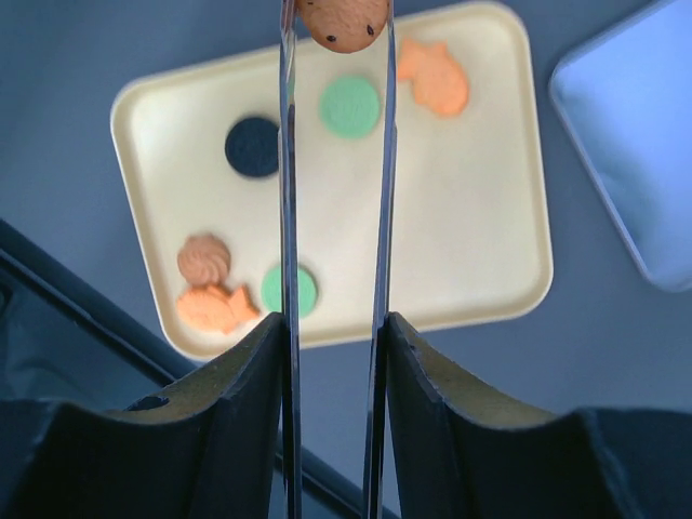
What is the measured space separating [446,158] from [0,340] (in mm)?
411

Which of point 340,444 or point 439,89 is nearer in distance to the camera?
point 439,89

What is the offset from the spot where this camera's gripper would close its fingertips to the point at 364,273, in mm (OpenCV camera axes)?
(19, -12, 181)

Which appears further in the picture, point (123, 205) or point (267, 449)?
point (123, 205)

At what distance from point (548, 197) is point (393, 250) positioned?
0.12 m

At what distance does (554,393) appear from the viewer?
13.18 inches

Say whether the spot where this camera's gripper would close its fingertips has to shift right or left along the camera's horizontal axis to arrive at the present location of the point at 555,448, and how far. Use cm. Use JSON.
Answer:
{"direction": "right", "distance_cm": 2.3}

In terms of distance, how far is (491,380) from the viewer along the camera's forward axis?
0.34m

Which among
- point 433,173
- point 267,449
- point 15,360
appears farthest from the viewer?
point 15,360

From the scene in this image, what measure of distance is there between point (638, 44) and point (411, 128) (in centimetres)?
16.1

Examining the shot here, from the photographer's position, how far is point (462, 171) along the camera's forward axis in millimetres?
310

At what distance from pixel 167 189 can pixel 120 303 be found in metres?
0.11

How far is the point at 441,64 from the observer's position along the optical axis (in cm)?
28.5

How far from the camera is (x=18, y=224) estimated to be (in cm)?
35.5

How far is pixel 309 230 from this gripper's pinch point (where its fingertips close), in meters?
0.19

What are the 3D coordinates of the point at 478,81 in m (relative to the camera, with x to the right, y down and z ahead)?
(0.094, -0.129, 0.298)

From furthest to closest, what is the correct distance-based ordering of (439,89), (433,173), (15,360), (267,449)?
(15,360) → (433,173) → (439,89) → (267,449)

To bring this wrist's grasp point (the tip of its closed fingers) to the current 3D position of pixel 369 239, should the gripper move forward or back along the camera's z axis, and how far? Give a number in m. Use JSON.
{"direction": "forward", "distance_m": 0.177}

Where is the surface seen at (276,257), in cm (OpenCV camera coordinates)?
(-5.5, -0.4, 33.5)

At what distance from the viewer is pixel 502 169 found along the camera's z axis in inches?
12.09

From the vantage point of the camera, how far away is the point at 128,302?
35.7 cm

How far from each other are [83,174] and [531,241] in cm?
35.6

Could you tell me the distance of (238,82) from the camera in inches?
12.34

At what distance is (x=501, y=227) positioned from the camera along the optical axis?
12.38 inches

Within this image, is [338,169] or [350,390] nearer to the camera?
[338,169]

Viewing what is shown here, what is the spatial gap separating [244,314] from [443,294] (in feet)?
0.51

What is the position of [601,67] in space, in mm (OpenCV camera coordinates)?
(177, -135, 290)
